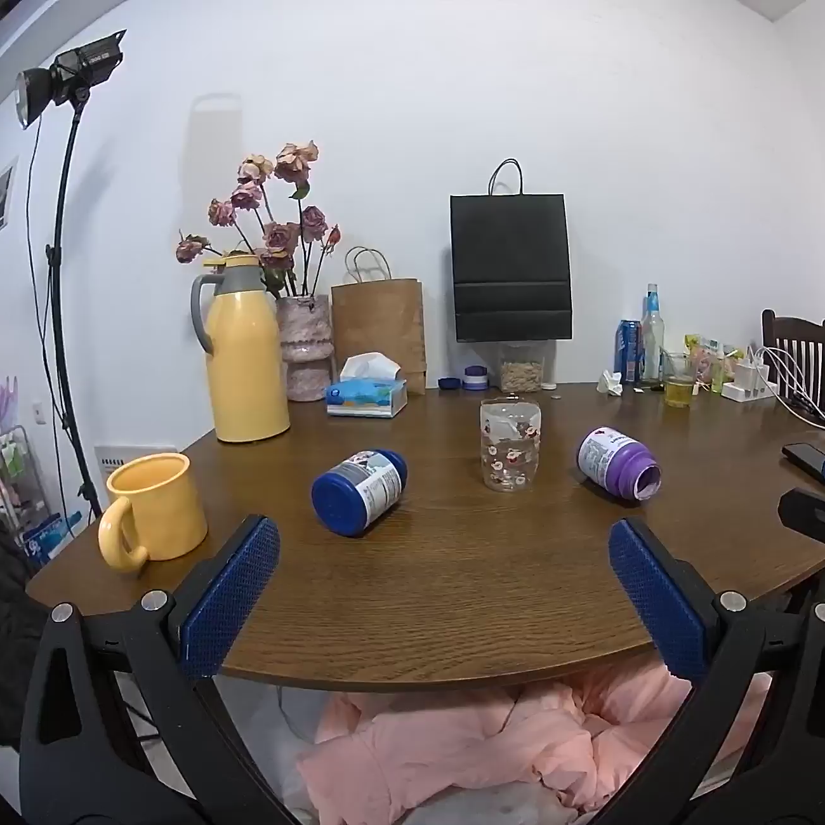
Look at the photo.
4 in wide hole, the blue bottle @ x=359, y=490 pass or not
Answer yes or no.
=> yes
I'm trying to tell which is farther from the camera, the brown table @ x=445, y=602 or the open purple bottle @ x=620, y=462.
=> The open purple bottle, I'd say.
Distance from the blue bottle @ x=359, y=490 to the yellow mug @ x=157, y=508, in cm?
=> They're about 19.0 cm apart.
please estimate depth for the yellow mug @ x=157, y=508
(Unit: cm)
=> Somewhere near 26.9 cm.
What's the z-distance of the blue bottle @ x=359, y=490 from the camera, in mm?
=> The depth is 328 mm.
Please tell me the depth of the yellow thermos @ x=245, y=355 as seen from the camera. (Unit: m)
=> Approximately 0.563 m.
